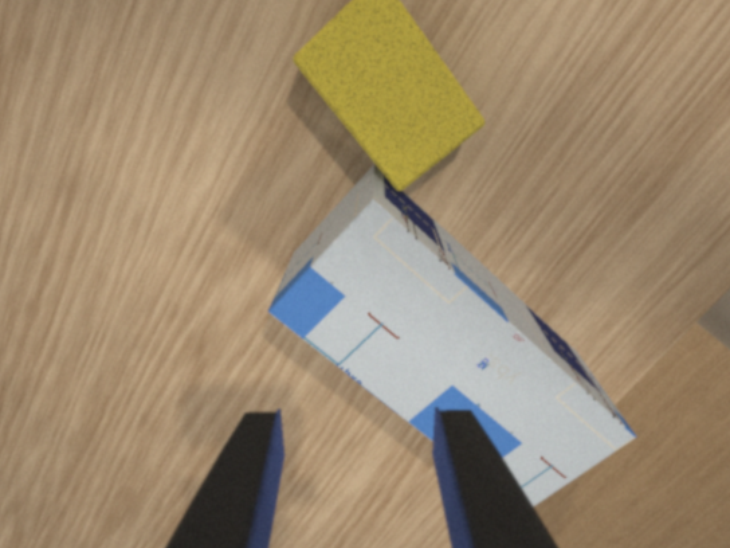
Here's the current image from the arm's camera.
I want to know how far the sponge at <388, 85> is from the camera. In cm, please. 27 cm from the camera.
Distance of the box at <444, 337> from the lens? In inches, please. Maybe 10 in.
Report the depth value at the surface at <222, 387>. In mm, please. Depth: 392 mm.
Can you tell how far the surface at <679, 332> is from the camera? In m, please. Depth: 0.36 m.
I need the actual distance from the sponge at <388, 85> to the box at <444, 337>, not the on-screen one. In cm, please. roughly 14 cm
